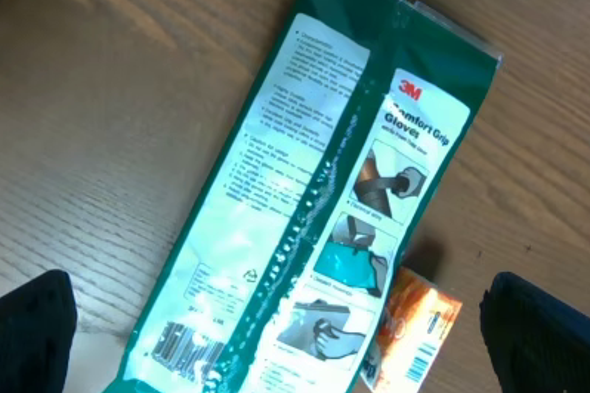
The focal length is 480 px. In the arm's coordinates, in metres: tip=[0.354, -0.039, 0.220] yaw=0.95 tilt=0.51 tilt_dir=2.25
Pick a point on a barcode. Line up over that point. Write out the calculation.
Barcode: at (188, 350)
Spot straight below the gripper: (226, 196)
Error right in the picture ≈ -0.019 m
Error up in the picture ≈ -0.091 m
Picture right, in the arm's axes = (cos(yaw), sin(yaw)) = (cos(0.95), sin(0.95)) = (0.582, 0.813)
Picture up, in the arm's axes = (-sin(yaw), cos(yaw)) = (-0.813, 0.582)
Move = error right × picture right + error up × picture up = -0.019 × (0.582, 0.813) + (-0.091) × (-0.813, 0.582) = (0.063, -0.068) m
Target = tip + move = (0.354, -0.039) + (0.063, -0.068) = (0.417, -0.107) m
Distance to move = √(0.063² + (-0.068)²) = 0.093 m
Lined up to begin with (within 0.02 m)? 0.093 ≥ 0.02, so no
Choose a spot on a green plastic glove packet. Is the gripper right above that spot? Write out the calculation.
Green plastic glove packet: at (258, 325)
Spot straight below the gripper: (226, 196)
Error right in the picture ≈ 0.020 m
Error up in the picture ≈ -0.076 m
Picture right, in the arm's axes = (cos(yaw), sin(yaw)) = (cos(0.95), sin(0.95)) = (0.582, 0.813)
Picture up, in the arm's axes = (-sin(yaw), cos(yaw)) = (-0.813, 0.582)
Move = error right × picture right + error up × picture up = 0.020 × (0.582, 0.813) + (-0.076) × (-0.813, 0.582) = (0.073, -0.028) m
Target = tip + move = (0.354, -0.039) + (0.073, -0.028) = (0.427, -0.067) m
Distance to move = √(0.073² + (-0.028)²) = 0.078 m
Lined up (within 0.02 m)? 0.078 ≥ 0.02, so no
